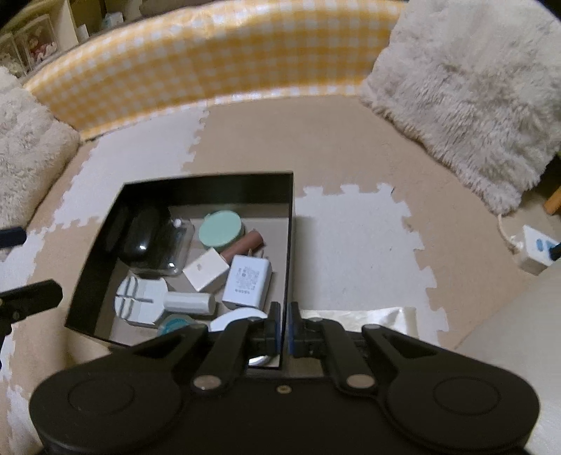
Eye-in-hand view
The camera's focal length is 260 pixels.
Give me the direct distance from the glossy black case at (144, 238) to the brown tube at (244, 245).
0.103 metres
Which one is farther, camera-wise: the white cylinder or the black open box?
The black open box
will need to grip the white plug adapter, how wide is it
0.038 metres
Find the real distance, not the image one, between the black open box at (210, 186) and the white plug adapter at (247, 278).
0.105 metres
